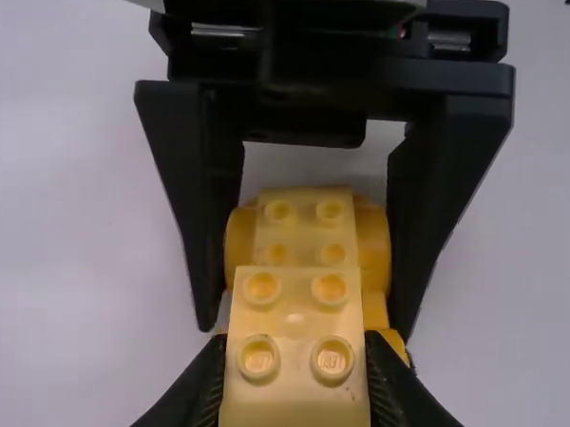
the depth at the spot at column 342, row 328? 8.4 cm
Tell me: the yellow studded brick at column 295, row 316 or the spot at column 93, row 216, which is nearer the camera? The yellow studded brick at column 295, row 316
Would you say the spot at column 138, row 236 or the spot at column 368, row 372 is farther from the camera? The spot at column 138, row 236
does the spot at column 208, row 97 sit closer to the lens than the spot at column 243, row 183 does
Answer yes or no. Yes
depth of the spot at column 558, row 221 15.5 cm
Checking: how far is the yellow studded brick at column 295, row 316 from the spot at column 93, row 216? 13.1 cm
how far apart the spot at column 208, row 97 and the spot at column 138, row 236 9.1 cm
